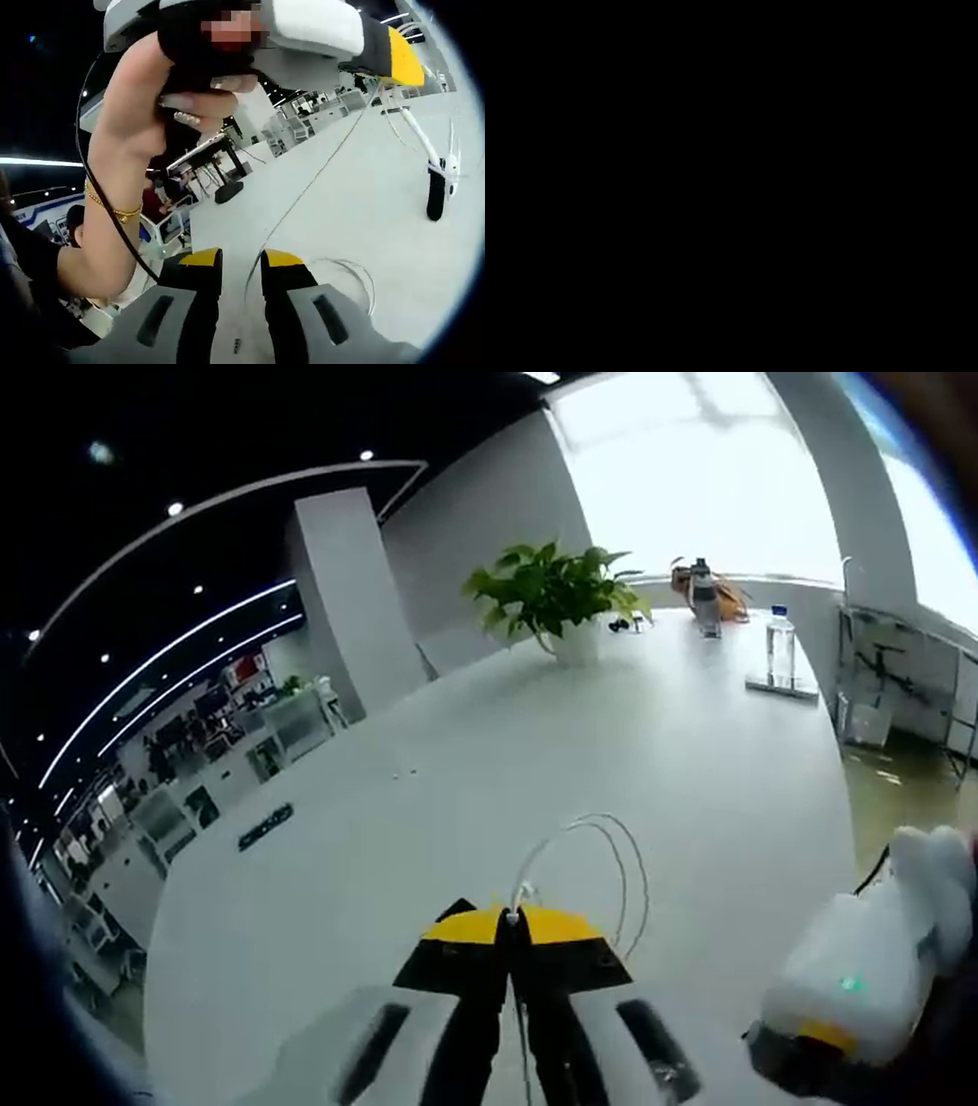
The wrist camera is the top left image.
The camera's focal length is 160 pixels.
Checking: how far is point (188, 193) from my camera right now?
It's about 227.6 cm away.
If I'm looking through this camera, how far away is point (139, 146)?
It's 8.2 cm away.
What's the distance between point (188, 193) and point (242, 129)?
~319.7 cm
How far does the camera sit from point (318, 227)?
Depth: 15.9 cm.
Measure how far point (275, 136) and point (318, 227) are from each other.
About 406.3 cm.
